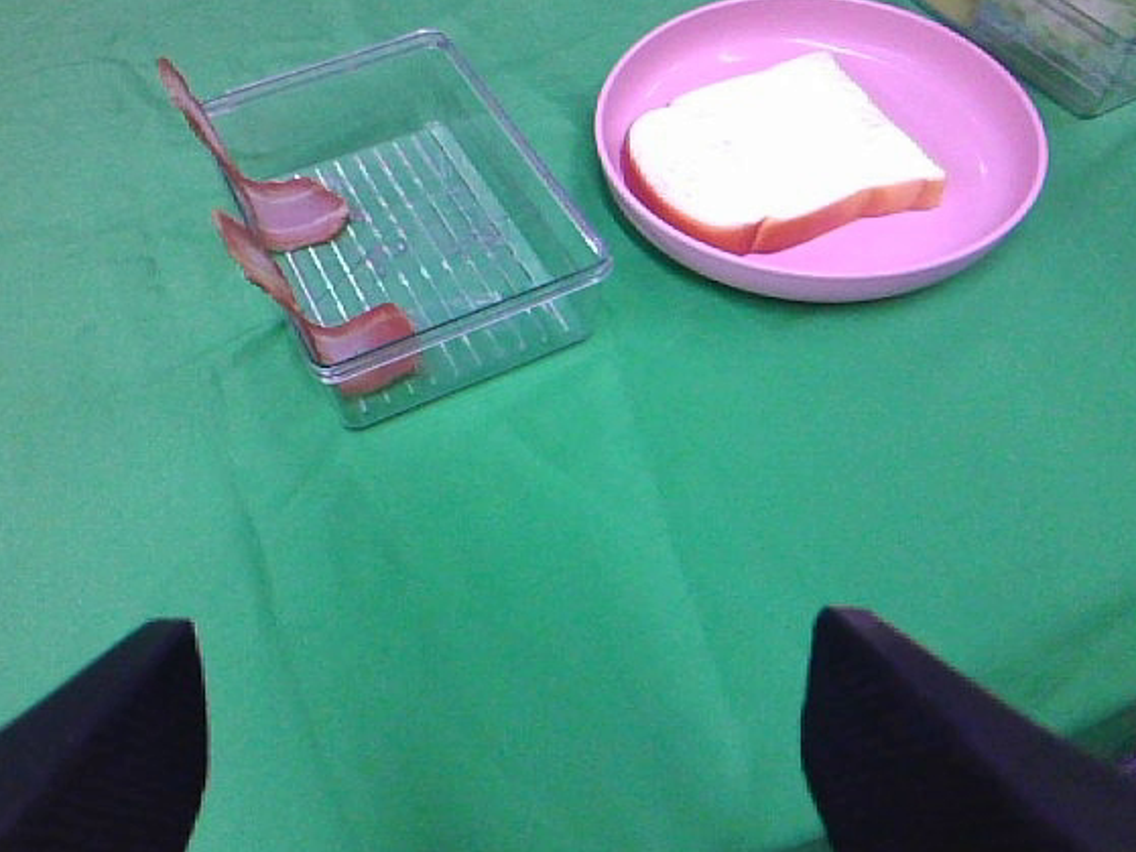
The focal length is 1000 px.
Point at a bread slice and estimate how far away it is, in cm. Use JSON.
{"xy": [769, 159], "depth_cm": 47.5}
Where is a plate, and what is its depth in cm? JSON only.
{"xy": [939, 88], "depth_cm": 52.3}
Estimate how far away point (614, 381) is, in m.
0.438
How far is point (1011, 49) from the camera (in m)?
0.549
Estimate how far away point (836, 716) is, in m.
0.111
